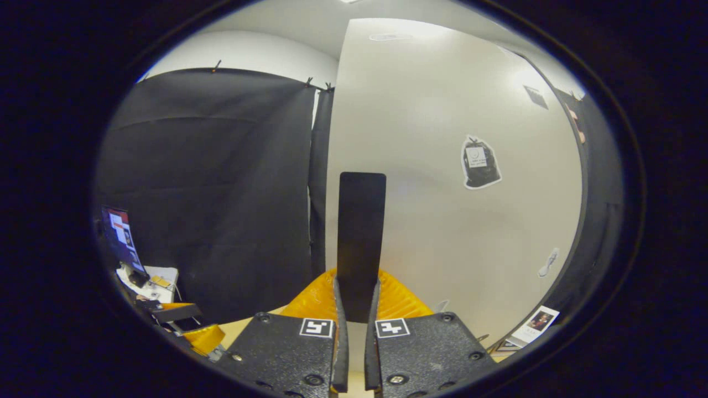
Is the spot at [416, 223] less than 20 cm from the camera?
Yes

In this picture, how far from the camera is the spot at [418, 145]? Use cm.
14.7

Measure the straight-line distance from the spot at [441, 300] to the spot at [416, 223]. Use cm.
9.9

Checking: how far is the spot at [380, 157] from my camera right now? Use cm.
16.1

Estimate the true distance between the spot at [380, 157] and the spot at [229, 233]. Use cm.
45.4

